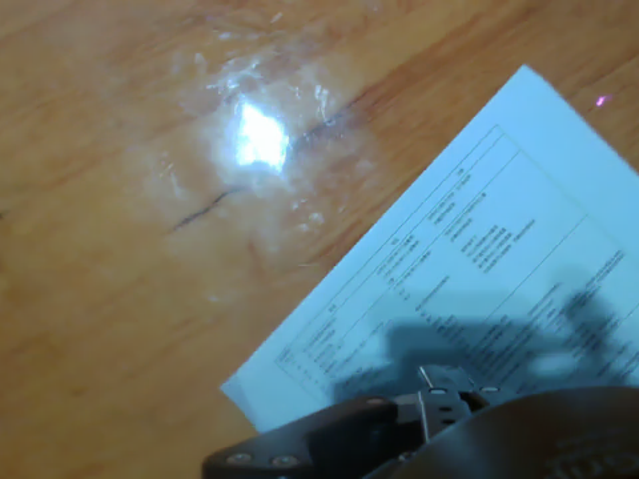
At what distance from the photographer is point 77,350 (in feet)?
1.32

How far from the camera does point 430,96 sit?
0.40m

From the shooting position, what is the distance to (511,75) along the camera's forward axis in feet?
1.31

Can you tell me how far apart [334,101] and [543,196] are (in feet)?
0.51

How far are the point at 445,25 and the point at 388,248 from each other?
0.498 ft

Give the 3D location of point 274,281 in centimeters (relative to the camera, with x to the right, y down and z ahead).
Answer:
(-3.0, 2.8, 40.3)

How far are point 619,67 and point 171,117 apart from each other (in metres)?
0.30

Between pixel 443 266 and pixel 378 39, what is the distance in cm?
15.7

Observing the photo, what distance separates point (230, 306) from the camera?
403mm

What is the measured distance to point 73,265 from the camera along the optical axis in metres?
0.40

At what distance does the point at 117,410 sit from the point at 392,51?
299 millimetres

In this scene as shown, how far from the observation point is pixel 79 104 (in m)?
0.40

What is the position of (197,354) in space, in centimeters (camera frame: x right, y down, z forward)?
(-8.1, 7.7, 40.4)

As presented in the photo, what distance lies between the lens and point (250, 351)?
405 mm

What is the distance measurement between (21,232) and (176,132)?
11.9 centimetres

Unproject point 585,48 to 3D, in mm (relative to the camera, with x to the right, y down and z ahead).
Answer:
(177, -127, 398)

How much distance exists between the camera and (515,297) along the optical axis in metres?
0.40

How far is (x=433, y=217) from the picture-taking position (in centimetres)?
40.1
